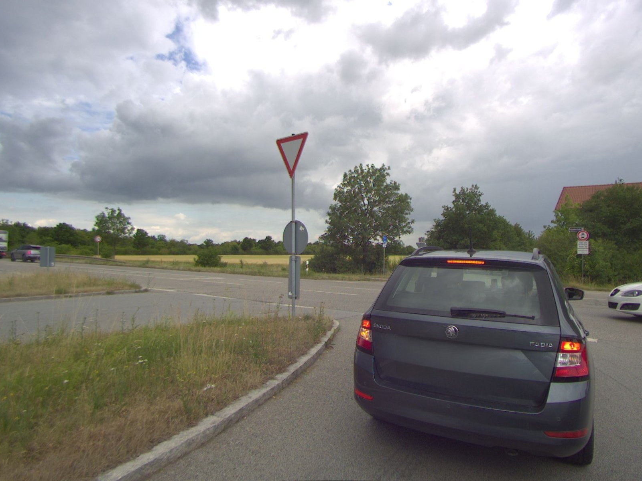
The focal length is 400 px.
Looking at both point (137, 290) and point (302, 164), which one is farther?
point (137, 290)

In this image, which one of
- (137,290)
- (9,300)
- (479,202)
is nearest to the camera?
(9,300)

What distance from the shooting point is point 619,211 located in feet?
89.0

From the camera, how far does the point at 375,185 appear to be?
29957mm

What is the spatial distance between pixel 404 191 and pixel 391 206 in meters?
1.79

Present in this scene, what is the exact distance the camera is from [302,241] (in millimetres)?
6985

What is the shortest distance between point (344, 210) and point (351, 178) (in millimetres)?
4424

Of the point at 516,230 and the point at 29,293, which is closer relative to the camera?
the point at 29,293

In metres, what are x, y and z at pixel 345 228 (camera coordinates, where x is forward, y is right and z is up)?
(29.08, 1.84, 0.83)

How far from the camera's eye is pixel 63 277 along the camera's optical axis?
12673mm

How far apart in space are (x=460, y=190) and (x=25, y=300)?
132 feet

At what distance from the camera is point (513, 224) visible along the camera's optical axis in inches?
2718

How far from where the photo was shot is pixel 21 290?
10.7 metres

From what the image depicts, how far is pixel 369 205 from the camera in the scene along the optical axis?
1182 inches

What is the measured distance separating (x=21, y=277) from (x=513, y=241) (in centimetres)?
6657

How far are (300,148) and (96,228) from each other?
162ft

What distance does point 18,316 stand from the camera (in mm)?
7855

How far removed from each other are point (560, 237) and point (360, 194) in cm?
1546

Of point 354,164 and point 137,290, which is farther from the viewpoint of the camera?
point 354,164

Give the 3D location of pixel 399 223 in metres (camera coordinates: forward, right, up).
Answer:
(30.63, 6.14, 1.31)

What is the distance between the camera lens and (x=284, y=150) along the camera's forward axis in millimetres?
7163

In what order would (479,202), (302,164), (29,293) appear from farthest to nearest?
(479,202)
(29,293)
(302,164)

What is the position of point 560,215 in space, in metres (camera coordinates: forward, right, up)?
(33.56, 20.99, 2.13)
